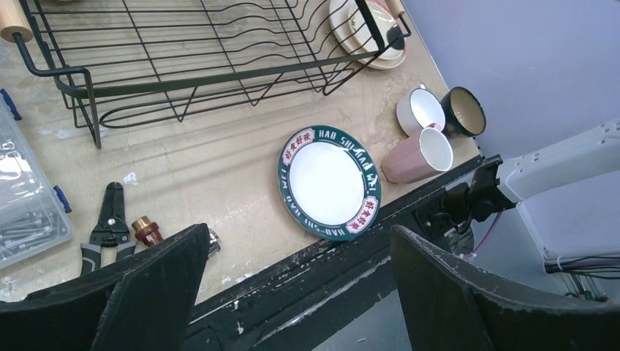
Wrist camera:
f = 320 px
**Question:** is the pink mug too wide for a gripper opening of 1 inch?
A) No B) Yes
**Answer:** B) Yes

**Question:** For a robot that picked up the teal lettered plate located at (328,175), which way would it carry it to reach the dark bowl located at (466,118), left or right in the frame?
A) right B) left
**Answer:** A) right

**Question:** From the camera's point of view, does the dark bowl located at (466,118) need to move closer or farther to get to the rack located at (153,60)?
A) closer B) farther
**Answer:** A) closer

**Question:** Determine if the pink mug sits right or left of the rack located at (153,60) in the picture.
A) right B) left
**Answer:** A) right

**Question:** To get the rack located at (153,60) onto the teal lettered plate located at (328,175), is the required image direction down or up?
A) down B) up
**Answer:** A) down

